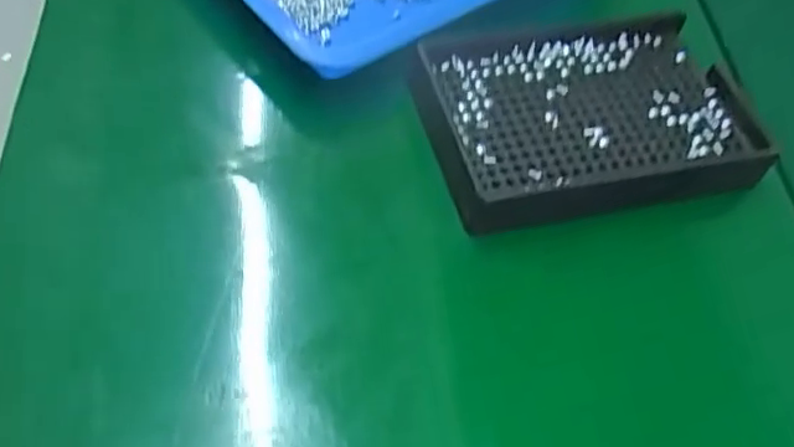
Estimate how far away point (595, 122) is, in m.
0.319
